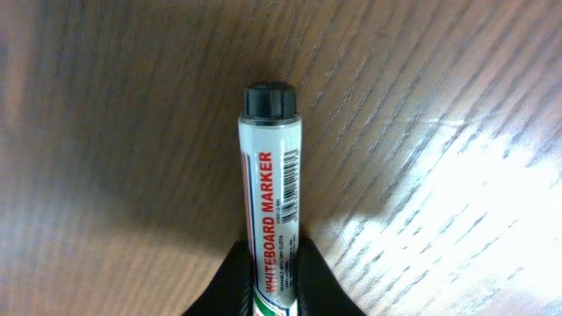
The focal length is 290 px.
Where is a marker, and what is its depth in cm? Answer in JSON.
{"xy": [270, 125], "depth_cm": 6.7}
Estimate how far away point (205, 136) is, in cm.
8.5
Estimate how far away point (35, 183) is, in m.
0.098
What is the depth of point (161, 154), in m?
0.089
